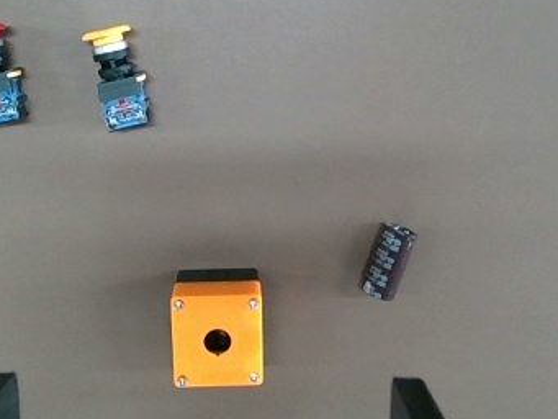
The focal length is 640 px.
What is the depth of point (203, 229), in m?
0.549
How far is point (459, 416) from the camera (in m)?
0.592
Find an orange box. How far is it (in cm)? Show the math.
Pixel: (218, 303)
Edge pixels: (215, 271), (219, 386)
Size in pixels = sqrt((219 - 215)**2 + (386 - 271)**2) = 115 px
True size ~ 9.3 cm
Depth = focal length * true size / size in pixels = 640 * 9.3 / 115 = 51.8 cm
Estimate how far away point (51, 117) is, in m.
0.525
